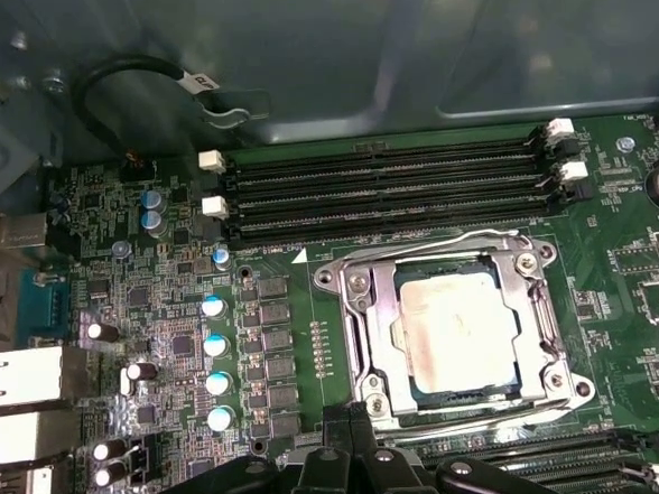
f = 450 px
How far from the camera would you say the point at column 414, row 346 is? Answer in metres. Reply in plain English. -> Seen from the camera, the point at column 414, row 346 lies at a depth of 0.168 m.
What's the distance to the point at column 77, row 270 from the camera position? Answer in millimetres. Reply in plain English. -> The range from the camera to the point at column 77, row 270 is 177 mm.
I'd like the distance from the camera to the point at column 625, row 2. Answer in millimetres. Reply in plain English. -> Seen from the camera, the point at column 625, row 2 lies at a depth of 147 mm.
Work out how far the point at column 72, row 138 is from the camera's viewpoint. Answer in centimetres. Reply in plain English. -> The point at column 72, row 138 sits 16.8 cm from the camera.
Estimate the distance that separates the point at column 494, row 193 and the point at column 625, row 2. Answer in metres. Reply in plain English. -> Measured point to point, the point at column 494, row 193 and the point at column 625, row 2 are 0.078 m apart.
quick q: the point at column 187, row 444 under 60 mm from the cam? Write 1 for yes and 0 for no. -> 0
